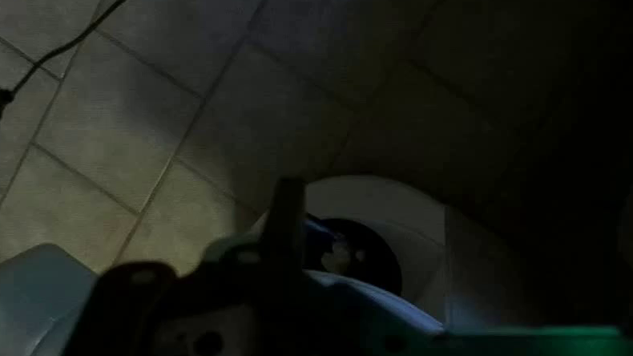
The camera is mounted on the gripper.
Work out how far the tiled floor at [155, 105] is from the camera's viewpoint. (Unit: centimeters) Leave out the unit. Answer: 131.7
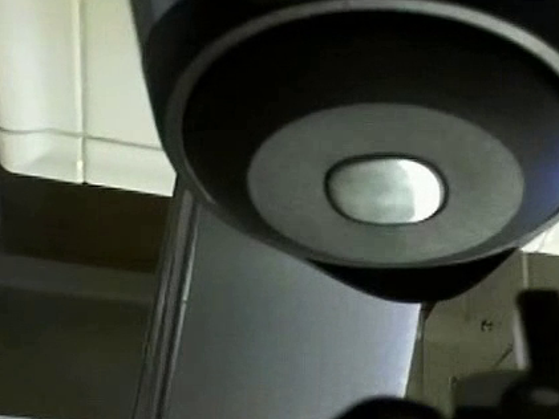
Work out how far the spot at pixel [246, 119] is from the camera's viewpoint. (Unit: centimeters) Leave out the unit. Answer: 21.0
